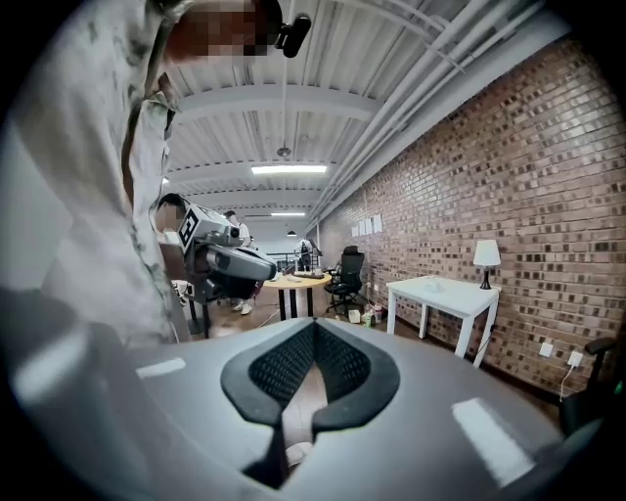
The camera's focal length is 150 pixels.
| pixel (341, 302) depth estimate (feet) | 7.9 |
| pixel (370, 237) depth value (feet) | 8.4 |
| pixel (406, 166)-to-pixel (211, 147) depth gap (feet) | 1.3 |
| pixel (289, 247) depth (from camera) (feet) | 16.4 |
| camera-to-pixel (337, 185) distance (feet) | 10.3 |
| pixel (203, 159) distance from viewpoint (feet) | 7.3 |
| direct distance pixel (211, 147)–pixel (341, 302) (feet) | 11.6 |
